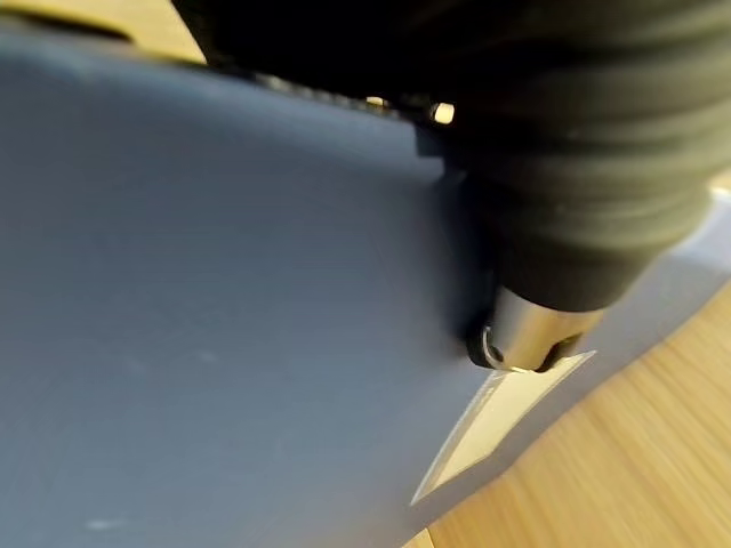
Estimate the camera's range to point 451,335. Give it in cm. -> around 12.6 centimeters
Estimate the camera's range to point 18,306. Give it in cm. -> around 6.0 centimeters
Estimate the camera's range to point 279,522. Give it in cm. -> around 15.0 centimeters
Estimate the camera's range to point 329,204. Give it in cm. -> around 7.2 centimeters
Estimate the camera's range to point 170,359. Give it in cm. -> around 6.8 centimeters
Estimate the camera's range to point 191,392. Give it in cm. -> around 7.5 centimeters
